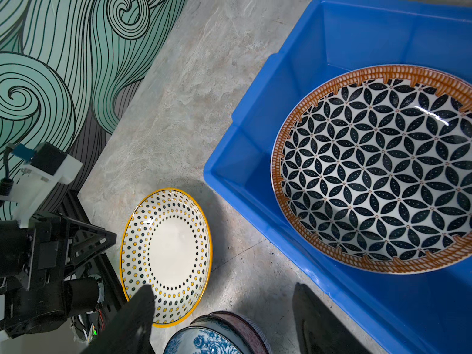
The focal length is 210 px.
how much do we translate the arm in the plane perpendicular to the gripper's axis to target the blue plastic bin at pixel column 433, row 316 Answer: Right: 20.7 cm; down: 11.4 cm.
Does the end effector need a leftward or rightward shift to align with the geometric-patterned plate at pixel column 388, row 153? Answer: Right.
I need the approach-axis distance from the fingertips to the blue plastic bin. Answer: Approx. 5.7 cm.
